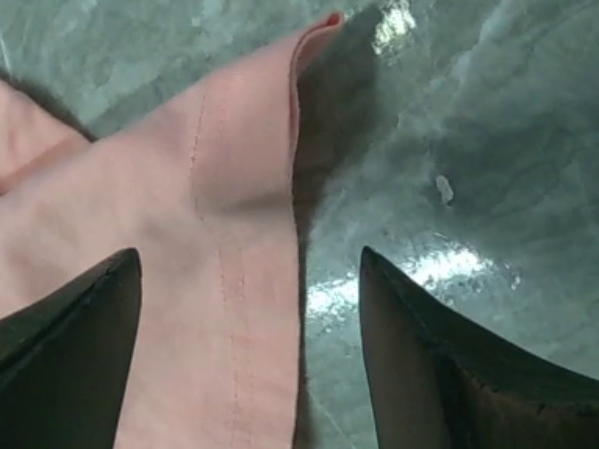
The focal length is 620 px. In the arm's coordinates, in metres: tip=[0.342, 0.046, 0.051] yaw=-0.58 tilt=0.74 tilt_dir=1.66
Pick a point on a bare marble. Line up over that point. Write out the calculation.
Bare marble: pixel (529, 122)
Spot straight below the gripper: (317, 216)
Offset right in the picture ≈ 0.055 m
Offset up in the picture ≈ 0.033 m
Picture right, in the arm's axes = (cos(yaw), sin(yaw)) = (cos(-0.58), sin(-0.58)) = (0.836, -0.548)
Picture up, in the arm's axes = (-sin(yaw), cos(yaw)) = (0.548, 0.836)
Move = offset right · picture right + offset up · picture up = 0.055 · (0.836, -0.548) + 0.033 · (0.548, 0.836) = (0.064, -0.003) m
New position = tip + move = (0.342, 0.046) + (0.064, -0.003) = (0.406, 0.043) m
Distance to move = √(0.064² + (-0.003)²) = 0.064 m
Already lined up (within 0.02 m)? 0.064 ≥ 0.02, so no
